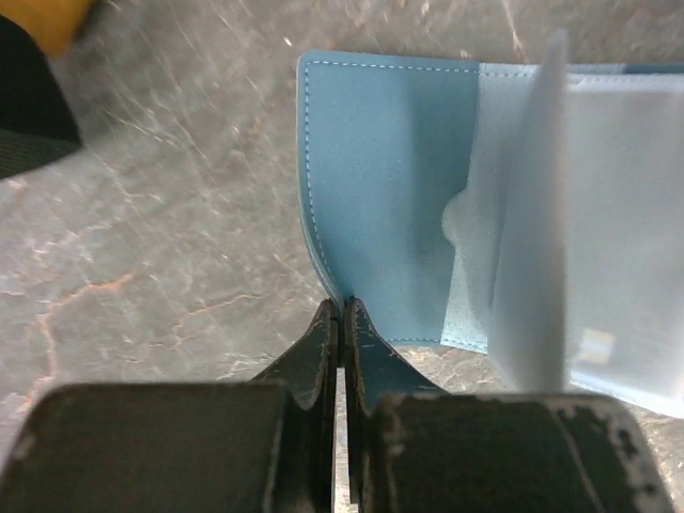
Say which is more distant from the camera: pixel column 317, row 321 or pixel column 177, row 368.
pixel column 177, row 368
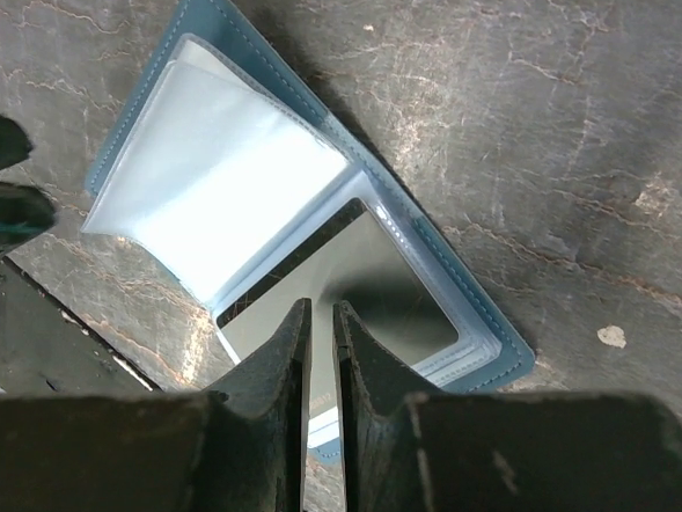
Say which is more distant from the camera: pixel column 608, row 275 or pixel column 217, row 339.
pixel column 217, row 339
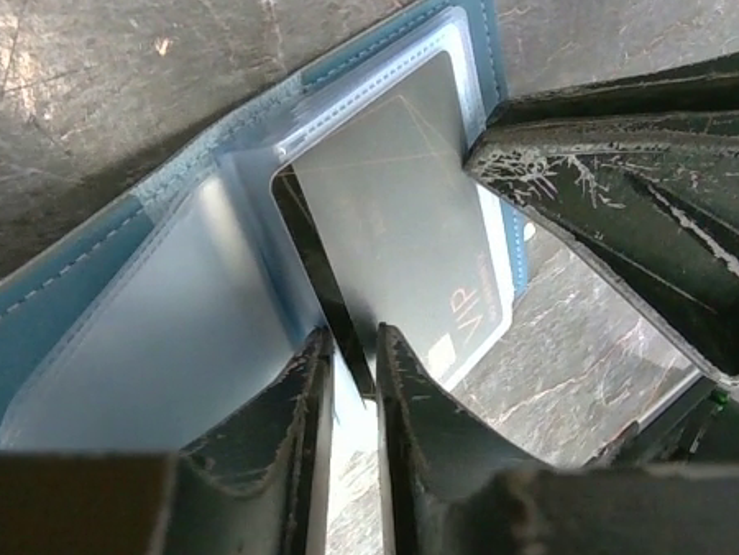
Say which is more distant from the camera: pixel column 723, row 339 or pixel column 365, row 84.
pixel column 723, row 339
